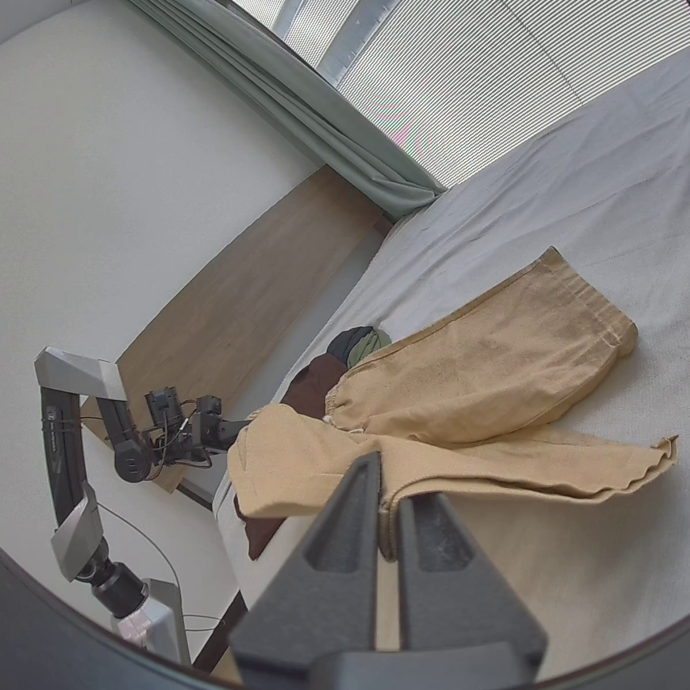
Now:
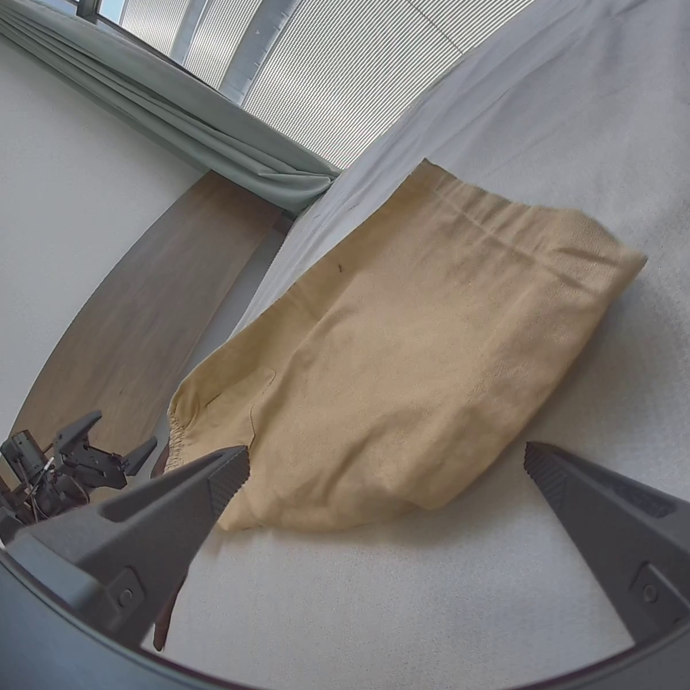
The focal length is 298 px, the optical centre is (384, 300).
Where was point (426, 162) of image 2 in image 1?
[553, 248]
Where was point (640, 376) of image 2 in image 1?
[638, 383]
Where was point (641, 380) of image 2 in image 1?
[638, 384]
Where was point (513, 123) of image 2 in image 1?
[613, 230]
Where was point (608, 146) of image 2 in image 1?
[658, 276]
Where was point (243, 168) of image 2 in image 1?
[359, 170]
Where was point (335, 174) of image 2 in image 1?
[439, 190]
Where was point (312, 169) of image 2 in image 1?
[418, 181]
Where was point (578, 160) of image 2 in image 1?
[642, 279]
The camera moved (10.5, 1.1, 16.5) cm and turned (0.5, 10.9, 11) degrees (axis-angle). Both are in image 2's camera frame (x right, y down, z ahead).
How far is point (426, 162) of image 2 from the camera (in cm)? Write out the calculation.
In image 1: (553, 248)
Lens distortion: too large to triangulate
Depth by eye ≈ 25.2 cm
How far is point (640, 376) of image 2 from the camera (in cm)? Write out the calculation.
In image 1: (638, 383)
Lens distortion: too large to triangulate
Depth by eye ≈ 7.0 cm
